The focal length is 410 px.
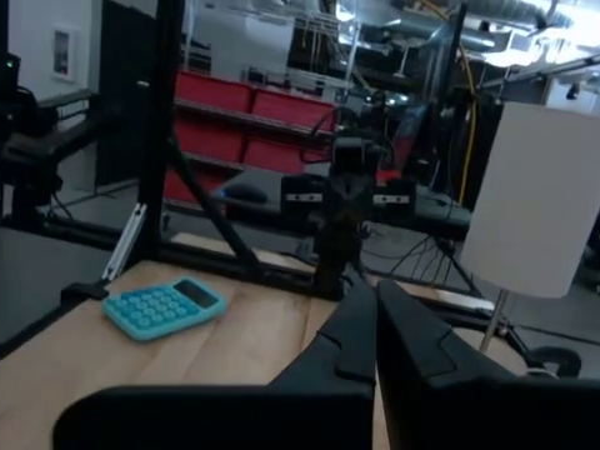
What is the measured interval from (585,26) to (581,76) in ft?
3.495

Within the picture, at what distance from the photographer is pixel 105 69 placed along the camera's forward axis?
365.7cm

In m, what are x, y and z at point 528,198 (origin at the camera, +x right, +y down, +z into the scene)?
(0.299, -0.035, 0.514)

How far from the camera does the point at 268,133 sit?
274.7 centimetres

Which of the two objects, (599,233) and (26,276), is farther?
(599,233)

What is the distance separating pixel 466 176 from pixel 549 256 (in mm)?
902

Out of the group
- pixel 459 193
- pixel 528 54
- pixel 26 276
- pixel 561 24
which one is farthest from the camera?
pixel 528 54

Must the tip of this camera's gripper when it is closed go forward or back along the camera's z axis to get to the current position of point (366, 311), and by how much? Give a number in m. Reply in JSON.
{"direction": "back", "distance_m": 0.025}

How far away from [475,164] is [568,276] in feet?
3.064

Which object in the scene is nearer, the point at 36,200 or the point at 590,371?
the point at 36,200

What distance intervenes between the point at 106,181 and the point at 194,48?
1.684 metres

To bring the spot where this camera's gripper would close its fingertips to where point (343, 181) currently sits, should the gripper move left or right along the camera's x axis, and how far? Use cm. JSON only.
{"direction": "right", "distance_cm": 4.2}

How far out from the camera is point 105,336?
54.6cm

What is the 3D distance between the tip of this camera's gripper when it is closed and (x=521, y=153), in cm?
50.0

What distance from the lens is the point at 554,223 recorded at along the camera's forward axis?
1.657 feet

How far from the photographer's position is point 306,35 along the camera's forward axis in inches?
181.23

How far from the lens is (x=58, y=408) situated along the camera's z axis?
42.2 centimetres

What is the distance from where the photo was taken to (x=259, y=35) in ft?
14.540

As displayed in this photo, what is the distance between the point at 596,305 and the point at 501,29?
3406 mm

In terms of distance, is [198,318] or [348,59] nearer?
[198,318]

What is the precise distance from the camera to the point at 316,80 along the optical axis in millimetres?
4579

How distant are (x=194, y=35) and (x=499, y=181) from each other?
4.512 metres

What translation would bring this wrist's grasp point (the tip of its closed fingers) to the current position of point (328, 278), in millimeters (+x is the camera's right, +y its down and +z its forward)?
(37, 82, 668)

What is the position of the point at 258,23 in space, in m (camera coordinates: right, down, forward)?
(-0.445, -2.168, 4.401)

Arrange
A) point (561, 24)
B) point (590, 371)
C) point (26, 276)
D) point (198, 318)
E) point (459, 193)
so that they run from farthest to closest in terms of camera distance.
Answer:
point (561, 24) → point (590, 371) → point (26, 276) → point (459, 193) → point (198, 318)

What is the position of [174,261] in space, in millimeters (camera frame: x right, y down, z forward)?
(-240, 71, 795)

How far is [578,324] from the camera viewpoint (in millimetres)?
3060
